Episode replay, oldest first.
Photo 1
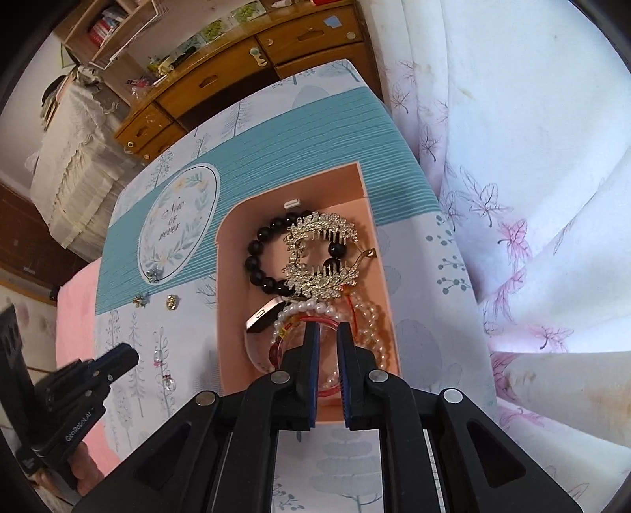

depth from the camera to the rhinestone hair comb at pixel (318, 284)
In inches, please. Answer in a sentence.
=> That's 8 inches.
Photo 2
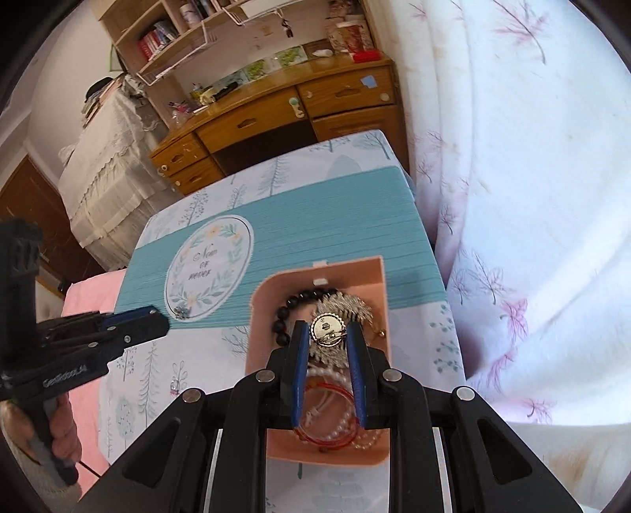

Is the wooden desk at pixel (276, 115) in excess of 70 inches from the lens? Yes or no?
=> no
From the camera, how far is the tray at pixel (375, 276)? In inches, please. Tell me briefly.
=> Maybe 11 inches.
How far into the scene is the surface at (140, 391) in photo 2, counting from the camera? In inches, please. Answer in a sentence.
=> That's 12 inches.
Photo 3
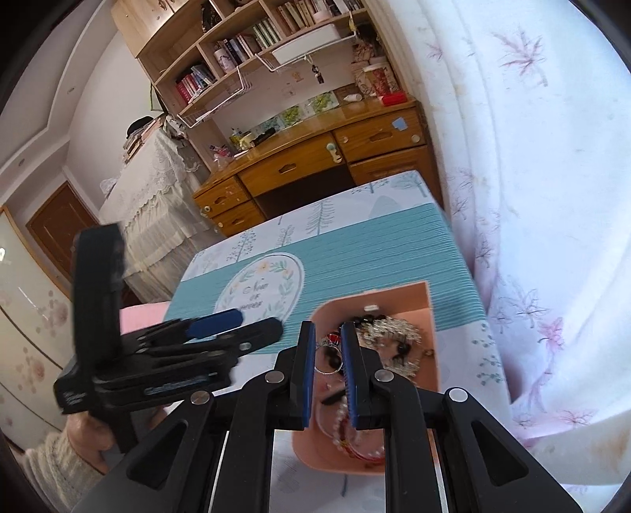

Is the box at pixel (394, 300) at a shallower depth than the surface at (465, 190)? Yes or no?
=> yes
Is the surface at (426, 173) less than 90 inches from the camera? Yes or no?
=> yes
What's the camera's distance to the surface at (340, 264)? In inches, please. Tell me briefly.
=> About 17 inches.
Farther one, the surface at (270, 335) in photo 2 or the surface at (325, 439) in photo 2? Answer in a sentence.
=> The surface at (270, 335) in photo 2 is the farther one.
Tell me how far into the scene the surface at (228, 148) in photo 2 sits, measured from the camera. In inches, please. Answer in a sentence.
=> The surface at (228, 148) in photo 2 sits about 43 inches away.
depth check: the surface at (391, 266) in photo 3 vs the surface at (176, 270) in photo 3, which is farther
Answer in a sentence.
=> The surface at (176, 270) in photo 3 is deeper.
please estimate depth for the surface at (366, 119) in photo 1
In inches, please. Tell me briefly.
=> 12 inches or so.
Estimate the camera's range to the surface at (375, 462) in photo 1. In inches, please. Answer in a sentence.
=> I'd say 6 inches.
